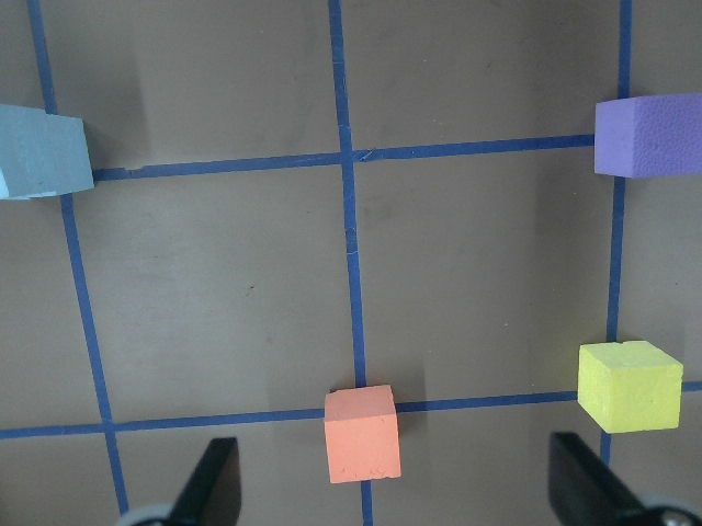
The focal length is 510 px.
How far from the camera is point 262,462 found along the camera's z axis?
500mm

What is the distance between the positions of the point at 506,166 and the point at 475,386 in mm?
207

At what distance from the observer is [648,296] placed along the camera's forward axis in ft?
1.536

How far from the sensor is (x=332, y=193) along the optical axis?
444 millimetres

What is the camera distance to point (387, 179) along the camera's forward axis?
442mm

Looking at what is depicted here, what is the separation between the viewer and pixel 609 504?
0.110 metres

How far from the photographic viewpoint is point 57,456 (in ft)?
1.628

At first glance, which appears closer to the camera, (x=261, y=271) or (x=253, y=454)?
(x=261, y=271)

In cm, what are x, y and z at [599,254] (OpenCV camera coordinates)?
(22.2, -0.7, 45.9)

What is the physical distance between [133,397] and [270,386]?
0.131m

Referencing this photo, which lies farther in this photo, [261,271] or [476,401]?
[476,401]

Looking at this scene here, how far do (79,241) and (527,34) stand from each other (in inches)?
16.61

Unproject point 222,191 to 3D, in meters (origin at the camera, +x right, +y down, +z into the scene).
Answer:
(-0.114, -0.062, 0.443)

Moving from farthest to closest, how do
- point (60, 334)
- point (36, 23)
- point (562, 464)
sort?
1. point (60, 334)
2. point (36, 23)
3. point (562, 464)

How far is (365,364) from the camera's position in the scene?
18.87 inches

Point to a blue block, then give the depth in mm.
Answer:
(38,153), 367 mm

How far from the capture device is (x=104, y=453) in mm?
496

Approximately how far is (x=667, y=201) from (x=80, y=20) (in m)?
0.520
